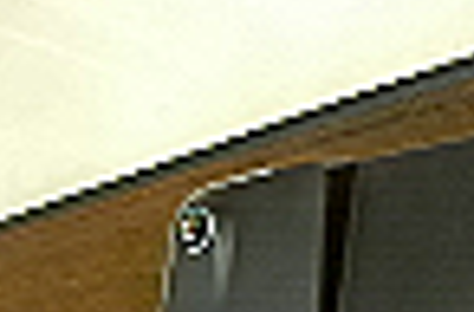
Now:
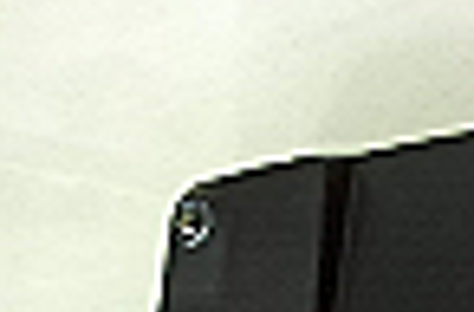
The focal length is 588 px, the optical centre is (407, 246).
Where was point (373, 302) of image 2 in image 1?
[376, 306]
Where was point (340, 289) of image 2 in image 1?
[344, 294]
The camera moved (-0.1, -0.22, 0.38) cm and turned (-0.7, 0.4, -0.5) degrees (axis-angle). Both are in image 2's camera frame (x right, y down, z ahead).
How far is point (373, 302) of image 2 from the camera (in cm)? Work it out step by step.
In image 1: (376, 306)
Lens distortion: small
Without the rotation = (376, 306) rotated by (0.7, -0.4, 0.5) degrees = (371, 298)
Shift in y = 298 − 302 = -4 px, too small to triangulate
Estimated depth ≈ 57.9 cm
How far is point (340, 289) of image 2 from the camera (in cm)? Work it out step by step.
In image 1: (344, 294)
Lens distortion: small
Without the rotation = (344, 294) rotated by (0.7, -0.4, 0.5) degrees = (340, 286)
Shift in y = 286 − 289 = -3 px, too small to triangulate
Estimated depth ≈ 59.4 cm
